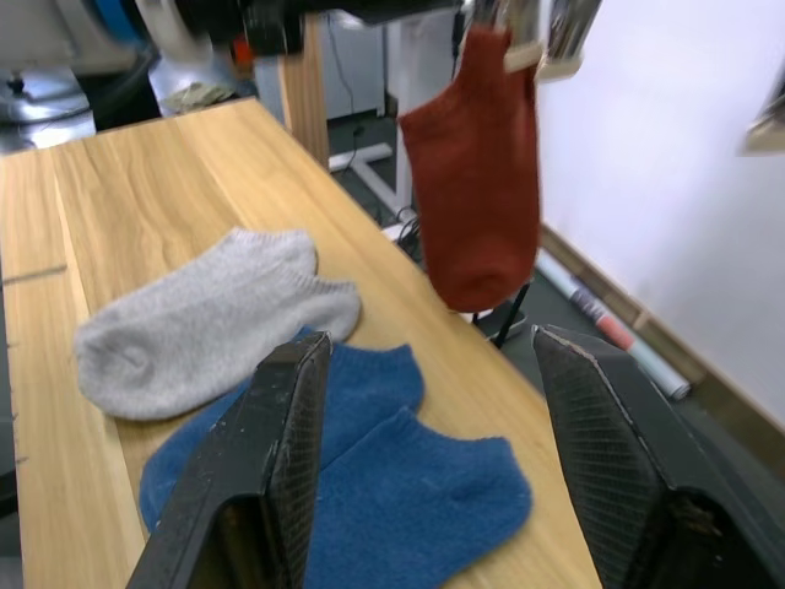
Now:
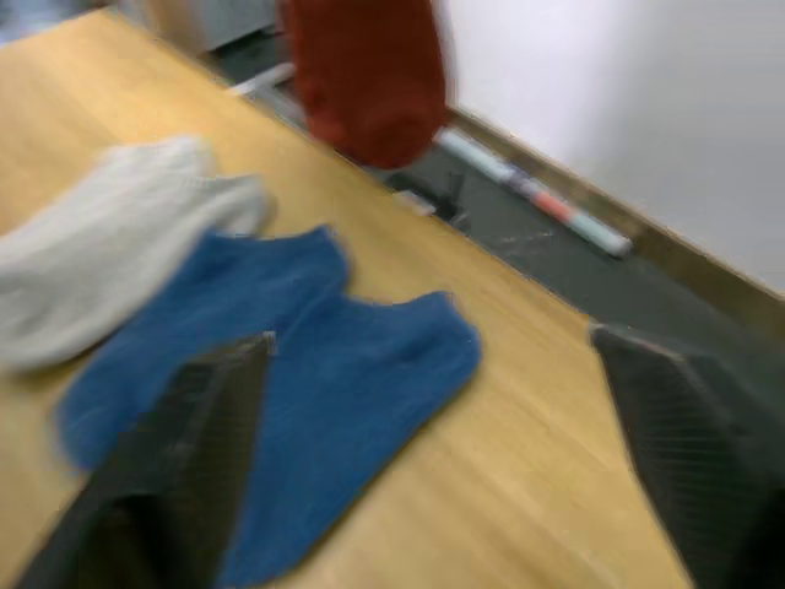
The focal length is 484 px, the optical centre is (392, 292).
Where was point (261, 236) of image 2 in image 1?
[347, 343]
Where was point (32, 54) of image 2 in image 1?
[187, 130]
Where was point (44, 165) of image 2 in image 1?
[177, 231]
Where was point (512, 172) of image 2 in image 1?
[579, 289]
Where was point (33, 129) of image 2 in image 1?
[175, 197]
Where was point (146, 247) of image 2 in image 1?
[249, 331]
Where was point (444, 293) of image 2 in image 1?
[504, 441]
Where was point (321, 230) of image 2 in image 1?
[403, 349]
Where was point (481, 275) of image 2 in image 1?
[541, 428]
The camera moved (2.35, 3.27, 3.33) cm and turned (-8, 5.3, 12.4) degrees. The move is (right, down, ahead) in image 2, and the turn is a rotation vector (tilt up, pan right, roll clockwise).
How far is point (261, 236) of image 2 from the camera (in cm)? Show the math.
Match in image 1: (347, 343)
Lens distortion: small
With the camera's turn undone = (347, 343) rotated by (8, -5.3, -12.4) degrees = (307, 289)
Disparity in y = 289 - 236 = 53 px
Pixels from centre = 289 - 292 = -3 px
Depth = (focal length * move down - pixels from centre * move ahead) / disparity = (484 * 3.27 - (-3) * 3.33) / 53 = (1582.68 - (-9.99)) / 53 = 1592.67 / 53 = 30.1 cm
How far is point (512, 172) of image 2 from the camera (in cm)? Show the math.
Match in image 1: (579, 289)
Lens distortion: small
With the camera's turn undone = (579, 289) rotated by (8, -5.3, -12.4) degrees = (520, 188)
Disparity in y = 188 - 172 = 16 px
Pixels from centre = 188 - 292 = -104 px
Depth = (focal length * move down - pixels from centre * move ahead) / disparity = (484 * 3.27 - (-104) * 3.33) / 16 = (1582.68 - (-346.32)) / 16 = 1929 / 16 = 120.6 cm
